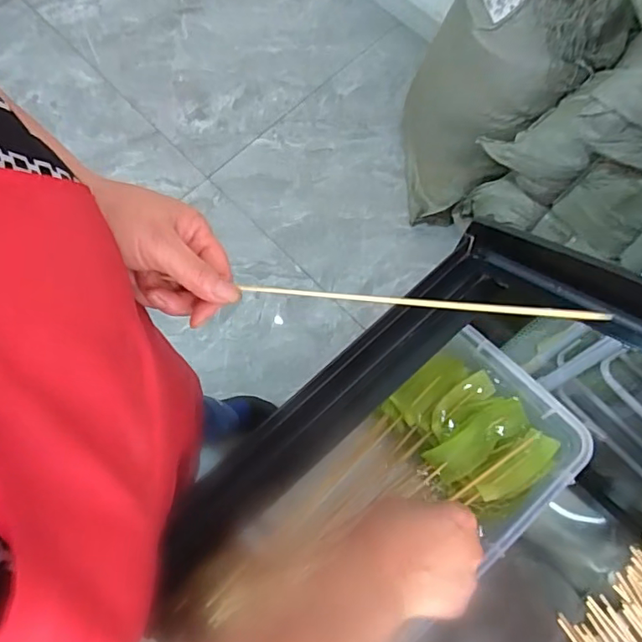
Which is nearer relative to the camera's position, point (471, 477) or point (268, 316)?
point (471, 477)

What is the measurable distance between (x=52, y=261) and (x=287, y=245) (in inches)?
46.77

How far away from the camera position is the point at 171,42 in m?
1.678

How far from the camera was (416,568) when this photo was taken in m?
0.327

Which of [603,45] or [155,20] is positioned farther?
[155,20]

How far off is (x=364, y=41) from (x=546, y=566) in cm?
146.0

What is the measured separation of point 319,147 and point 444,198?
1.261 feet

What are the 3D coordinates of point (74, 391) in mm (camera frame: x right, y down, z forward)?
(-99, 28, 198)

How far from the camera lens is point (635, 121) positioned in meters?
0.879

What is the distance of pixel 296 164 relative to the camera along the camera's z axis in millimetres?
1482

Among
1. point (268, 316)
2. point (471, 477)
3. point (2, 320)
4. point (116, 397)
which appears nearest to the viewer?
point (2, 320)

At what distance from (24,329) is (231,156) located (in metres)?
1.394

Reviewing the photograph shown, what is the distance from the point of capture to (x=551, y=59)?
1.058 metres

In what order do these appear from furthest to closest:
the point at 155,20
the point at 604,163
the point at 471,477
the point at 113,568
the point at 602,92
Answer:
the point at 155,20, the point at 604,163, the point at 602,92, the point at 471,477, the point at 113,568

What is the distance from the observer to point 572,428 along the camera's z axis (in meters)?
0.452

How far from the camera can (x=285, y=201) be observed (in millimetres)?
1441

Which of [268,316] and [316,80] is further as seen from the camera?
[316,80]

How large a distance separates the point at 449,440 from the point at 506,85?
884 mm

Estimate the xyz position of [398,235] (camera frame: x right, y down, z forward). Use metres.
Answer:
(0.186, -0.207, 1.386)

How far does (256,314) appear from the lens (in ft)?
4.281

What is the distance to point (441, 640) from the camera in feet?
1.651

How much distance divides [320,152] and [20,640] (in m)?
1.453

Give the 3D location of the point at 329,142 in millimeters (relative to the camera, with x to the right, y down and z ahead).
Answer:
(14, -468, 1485)
